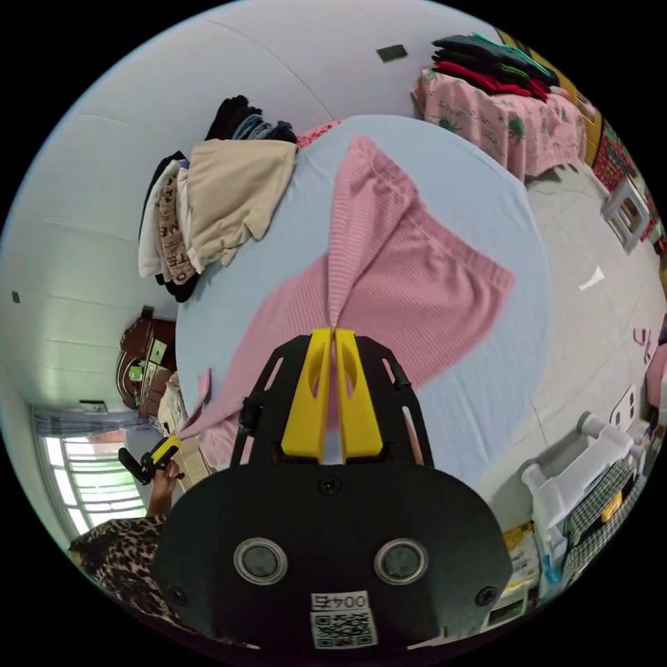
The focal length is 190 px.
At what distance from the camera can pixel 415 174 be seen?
282mm

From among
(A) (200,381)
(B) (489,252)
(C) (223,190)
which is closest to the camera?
(B) (489,252)

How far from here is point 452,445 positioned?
0.254 meters

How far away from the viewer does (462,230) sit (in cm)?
24.6

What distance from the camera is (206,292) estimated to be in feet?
2.000

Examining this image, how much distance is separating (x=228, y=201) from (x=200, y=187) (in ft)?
0.311

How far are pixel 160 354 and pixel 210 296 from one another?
0.860 m

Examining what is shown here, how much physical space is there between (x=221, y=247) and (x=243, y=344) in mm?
312

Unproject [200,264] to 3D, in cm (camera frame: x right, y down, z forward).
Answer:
(-41.7, -23.4, 49.2)

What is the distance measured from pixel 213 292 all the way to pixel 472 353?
2.403 ft

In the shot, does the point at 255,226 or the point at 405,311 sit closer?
the point at 405,311

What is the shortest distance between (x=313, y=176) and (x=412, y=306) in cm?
44.1

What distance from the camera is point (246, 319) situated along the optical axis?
1.546 feet

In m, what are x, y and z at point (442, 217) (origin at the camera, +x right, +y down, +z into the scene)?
(0.186, -0.208, 0.261)

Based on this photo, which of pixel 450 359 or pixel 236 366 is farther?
pixel 236 366

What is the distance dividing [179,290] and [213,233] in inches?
12.23

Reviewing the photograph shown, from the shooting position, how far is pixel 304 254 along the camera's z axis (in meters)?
0.392

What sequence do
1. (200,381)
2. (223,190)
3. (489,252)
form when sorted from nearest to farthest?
(489,252)
(223,190)
(200,381)

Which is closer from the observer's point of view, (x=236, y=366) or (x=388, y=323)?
(x=388, y=323)

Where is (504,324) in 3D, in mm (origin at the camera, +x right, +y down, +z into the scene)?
(256, -22, 221)

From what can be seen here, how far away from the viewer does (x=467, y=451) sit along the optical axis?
239 millimetres

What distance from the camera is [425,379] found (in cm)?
28.3

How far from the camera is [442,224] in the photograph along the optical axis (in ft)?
0.853
